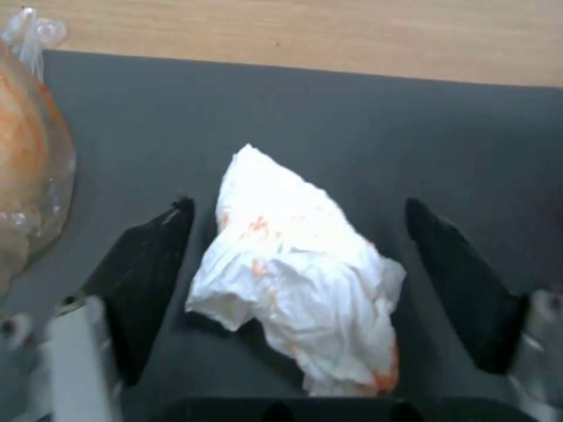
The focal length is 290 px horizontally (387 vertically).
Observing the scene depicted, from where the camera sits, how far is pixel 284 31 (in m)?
0.269

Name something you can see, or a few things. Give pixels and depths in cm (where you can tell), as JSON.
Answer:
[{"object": "crumpled white tissue", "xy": [296, 275]}, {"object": "dark grey mat", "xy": [176, 129], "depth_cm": 16.8}, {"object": "knotted bag", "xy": [26, 153], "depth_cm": 11.1}]

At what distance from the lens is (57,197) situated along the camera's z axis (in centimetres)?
12.2

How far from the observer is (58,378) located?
0.202 ft

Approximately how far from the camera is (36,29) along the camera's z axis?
21.0 cm

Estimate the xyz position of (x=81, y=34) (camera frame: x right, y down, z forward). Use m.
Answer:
(-0.155, -0.101, 0.220)

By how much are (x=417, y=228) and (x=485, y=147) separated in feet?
0.335

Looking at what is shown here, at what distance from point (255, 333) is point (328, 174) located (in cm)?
7.6

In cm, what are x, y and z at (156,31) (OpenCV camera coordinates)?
(-10.4, -11.0, 23.7)

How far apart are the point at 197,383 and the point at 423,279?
0.357ft

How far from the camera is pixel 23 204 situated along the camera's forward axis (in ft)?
0.352

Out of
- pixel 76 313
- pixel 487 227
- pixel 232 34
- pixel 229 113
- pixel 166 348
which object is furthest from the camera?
pixel 232 34

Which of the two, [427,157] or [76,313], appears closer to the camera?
[76,313]

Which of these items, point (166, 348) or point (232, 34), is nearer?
point (166, 348)

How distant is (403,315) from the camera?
12.8 centimetres

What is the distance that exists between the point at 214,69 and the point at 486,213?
0.189m

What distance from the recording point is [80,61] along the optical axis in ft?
0.630

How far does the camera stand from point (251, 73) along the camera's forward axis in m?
0.209
